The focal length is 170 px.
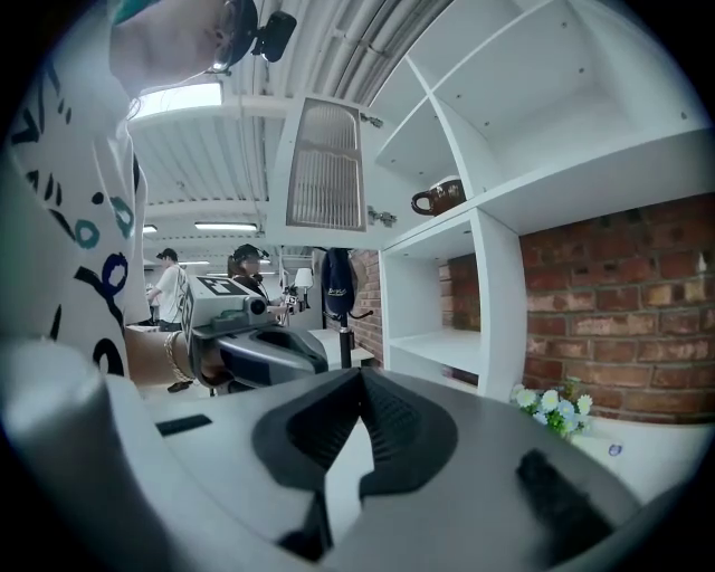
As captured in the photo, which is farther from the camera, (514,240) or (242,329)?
(514,240)

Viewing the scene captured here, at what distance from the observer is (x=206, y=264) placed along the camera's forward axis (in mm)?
3969

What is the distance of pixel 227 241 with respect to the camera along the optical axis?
398.2 cm

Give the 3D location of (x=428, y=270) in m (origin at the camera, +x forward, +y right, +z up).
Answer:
(0.535, 0.230, 0.044)

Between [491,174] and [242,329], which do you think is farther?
[491,174]

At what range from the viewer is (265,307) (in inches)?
7.25

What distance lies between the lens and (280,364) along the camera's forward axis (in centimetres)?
10.4

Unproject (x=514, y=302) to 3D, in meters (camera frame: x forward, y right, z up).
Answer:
(0.256, 0.299, -0.035)

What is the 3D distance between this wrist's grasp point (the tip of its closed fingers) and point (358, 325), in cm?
130.8

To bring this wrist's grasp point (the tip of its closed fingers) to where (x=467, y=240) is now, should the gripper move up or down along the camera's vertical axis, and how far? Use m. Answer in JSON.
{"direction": "up", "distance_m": 0.150}

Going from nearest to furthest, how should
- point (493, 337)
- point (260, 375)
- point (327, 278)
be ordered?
point (260, 375)
point (493, 337)
point (327, 278)

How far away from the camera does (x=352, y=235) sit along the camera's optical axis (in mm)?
444

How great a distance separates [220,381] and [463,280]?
2.173 feet

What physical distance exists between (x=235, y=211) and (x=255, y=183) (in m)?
0.884

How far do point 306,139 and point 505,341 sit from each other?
71.9 cm

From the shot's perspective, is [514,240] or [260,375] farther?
[514,240]

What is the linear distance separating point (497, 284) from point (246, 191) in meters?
3.544

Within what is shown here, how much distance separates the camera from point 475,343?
341 mm

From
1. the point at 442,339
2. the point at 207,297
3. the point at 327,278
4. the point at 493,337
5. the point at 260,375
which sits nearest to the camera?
the point at 260,375

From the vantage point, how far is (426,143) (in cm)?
40.7

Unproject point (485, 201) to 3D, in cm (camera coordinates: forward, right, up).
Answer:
(20.2, 18.8, 12.3)

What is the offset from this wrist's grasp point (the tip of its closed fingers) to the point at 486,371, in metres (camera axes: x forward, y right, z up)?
(0.091, 0.195, -0.076)

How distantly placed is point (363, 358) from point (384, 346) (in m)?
0.704

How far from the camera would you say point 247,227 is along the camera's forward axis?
9.849 feet

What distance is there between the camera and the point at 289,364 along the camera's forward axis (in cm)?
10.4

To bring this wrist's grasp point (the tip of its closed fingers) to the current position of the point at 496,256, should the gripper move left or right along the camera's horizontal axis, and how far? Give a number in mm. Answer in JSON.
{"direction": "right", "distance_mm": 232}

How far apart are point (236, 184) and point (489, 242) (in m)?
3.394
